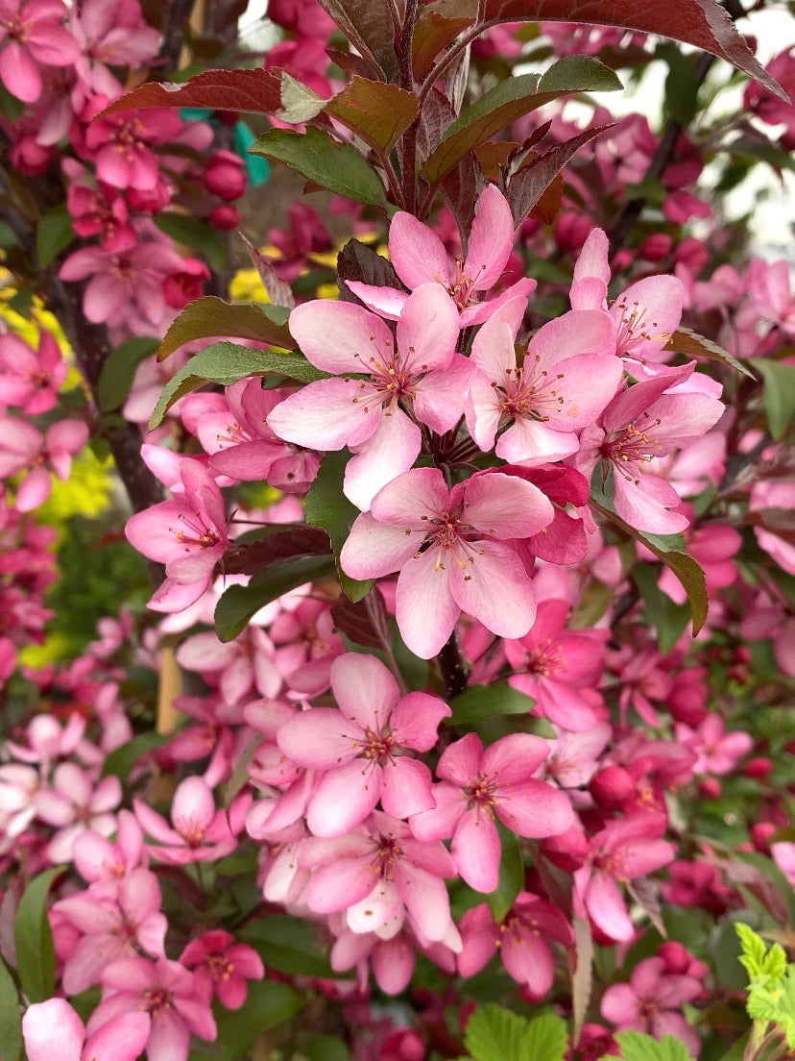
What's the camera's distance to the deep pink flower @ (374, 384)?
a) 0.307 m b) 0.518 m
a)
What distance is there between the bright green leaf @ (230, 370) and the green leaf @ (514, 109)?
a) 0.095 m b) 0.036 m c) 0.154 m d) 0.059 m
a)
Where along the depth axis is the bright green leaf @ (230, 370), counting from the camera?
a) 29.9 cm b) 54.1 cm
a)
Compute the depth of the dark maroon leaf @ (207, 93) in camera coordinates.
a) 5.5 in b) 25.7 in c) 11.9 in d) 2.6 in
c)
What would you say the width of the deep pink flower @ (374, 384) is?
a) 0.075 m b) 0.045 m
b)
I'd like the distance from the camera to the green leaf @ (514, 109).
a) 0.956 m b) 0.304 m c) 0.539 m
b)
